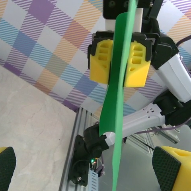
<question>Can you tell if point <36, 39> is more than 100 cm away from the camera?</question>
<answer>nope</answer>
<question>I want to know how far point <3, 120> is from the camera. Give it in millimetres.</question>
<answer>480 mm from the camera.</answer>
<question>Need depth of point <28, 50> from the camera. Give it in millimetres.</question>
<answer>718 mm from the camera.</answer>
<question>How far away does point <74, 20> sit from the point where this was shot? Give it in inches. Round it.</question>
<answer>26 in.</answer>
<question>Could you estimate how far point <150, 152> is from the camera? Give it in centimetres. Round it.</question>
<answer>Around 96 cm.</answer>
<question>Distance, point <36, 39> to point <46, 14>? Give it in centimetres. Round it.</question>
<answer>About 12 cm.</answer>
